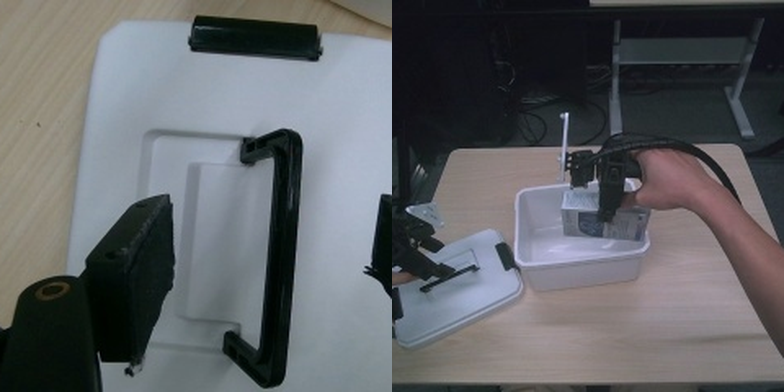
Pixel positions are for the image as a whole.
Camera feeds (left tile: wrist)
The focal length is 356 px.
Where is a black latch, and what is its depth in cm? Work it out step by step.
Location: (257, 38)
Endpoints: (192, 33), (319, 43)
Size in pixels = sqrt((319 - 192)^2 + (43 - 33)^2) = 127 px
Real size: about 6.8 cm
Depth = focal length * real size / size in pixels = 356 * 6.8 / 127 = 19.1 cm
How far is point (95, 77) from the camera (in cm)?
19.0
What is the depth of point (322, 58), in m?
0.190
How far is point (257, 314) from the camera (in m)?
0.179
